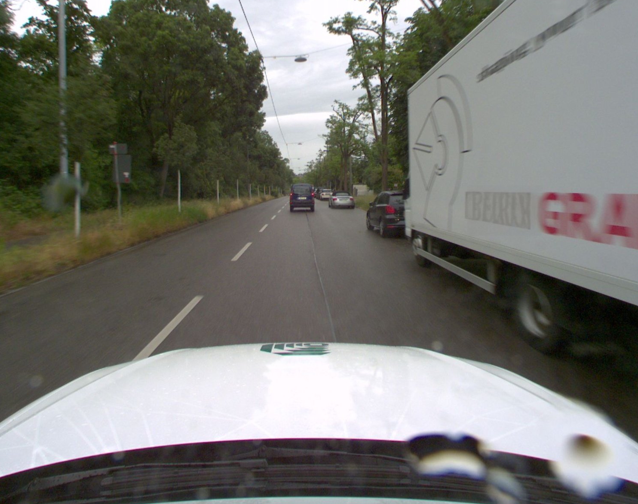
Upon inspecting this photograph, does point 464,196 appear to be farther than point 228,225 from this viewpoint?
No

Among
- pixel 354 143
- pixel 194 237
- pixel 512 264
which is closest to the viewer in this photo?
pixel 512 264

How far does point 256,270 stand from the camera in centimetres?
790

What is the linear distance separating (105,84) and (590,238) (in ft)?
35.1

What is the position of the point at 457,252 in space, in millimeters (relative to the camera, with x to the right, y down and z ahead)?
(2393, -30, 7643)

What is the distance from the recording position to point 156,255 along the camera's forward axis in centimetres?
998

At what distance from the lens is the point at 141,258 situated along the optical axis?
9.73m

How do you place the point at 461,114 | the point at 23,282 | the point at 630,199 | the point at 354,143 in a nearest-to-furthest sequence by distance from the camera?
1. the point at 630,199
2. the point at 461,114
3. the point at 23,282
4. the point at 354,143

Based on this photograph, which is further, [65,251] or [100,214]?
[100,214]

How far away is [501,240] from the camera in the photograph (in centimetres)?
440

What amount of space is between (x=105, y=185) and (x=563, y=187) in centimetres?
2921

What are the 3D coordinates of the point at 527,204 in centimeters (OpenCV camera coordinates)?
(185, -44, 387)

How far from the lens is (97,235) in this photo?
10231 mm

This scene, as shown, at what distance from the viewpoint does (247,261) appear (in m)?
8.82

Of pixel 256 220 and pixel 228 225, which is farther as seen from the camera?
pixel 256 220

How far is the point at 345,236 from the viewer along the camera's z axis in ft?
43.2

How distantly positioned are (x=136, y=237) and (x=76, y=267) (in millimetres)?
3671

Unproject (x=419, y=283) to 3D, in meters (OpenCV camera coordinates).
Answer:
(1.55, 0.45, 6.89)

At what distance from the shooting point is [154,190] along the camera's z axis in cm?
3671

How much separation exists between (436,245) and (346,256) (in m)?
2.20

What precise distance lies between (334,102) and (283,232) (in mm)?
39925

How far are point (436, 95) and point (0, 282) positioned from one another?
7.75 meters

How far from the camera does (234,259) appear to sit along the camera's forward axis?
29.6 ft
